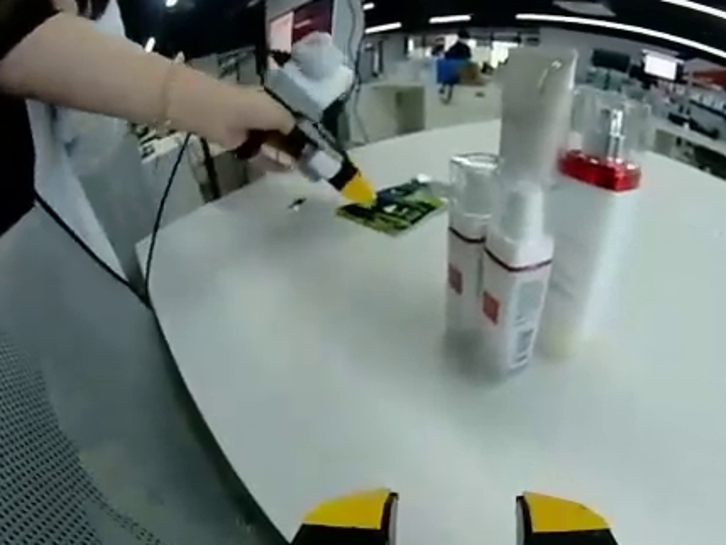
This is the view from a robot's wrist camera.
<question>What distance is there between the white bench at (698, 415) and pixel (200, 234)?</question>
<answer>0.588 m.</answer>
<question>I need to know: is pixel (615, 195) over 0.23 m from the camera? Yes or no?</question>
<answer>No.</answer>
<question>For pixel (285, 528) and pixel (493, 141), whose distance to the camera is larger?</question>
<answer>Pixel (493, 141).</answer>
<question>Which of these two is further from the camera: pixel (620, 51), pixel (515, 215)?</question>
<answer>Pixel (620, 51).</answer>
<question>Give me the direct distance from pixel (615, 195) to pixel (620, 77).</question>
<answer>5.779 m.</answer>
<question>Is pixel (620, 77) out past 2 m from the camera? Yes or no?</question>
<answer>Yes.</answer>
